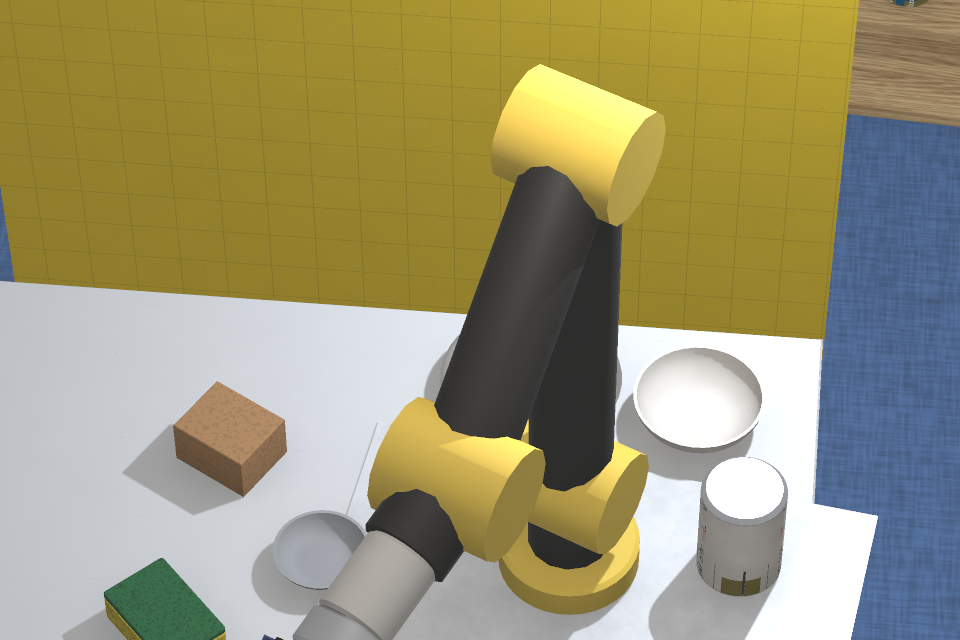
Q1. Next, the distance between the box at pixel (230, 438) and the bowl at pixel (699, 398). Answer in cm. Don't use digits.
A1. forty-three centimetres

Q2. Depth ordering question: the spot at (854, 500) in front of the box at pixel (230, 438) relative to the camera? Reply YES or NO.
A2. NO

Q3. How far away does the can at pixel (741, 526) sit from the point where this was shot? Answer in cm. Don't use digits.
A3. three hundred seventeen centimetres

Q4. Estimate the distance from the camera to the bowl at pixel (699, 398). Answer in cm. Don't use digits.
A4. three hundred thirty-nine centimetres

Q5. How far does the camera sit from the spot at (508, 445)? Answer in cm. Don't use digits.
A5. two hundred eighty centimetres

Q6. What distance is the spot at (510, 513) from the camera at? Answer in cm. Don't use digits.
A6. two hundred eighty-two centimetres

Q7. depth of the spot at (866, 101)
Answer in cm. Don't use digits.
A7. four hundred seventy-two centimetres

